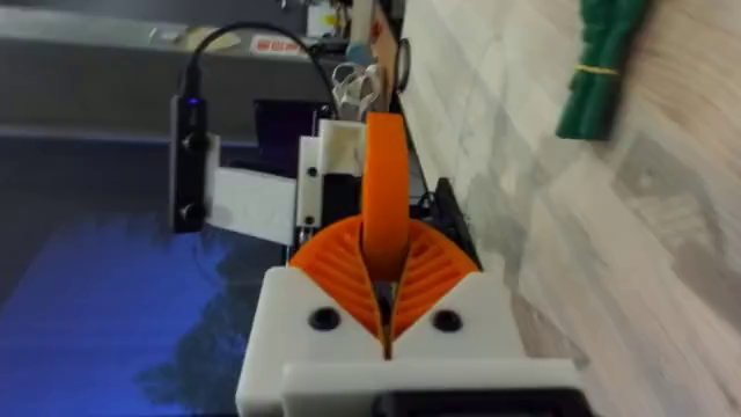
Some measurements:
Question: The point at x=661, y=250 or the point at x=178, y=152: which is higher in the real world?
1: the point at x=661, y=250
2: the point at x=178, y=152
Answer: 2: the point at x=178, y=152

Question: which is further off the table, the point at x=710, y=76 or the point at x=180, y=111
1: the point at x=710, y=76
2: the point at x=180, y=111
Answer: 2: the point at x=180, y=111

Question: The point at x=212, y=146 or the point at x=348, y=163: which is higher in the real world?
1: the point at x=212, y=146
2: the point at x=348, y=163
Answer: 1: the point at x=212, y=146

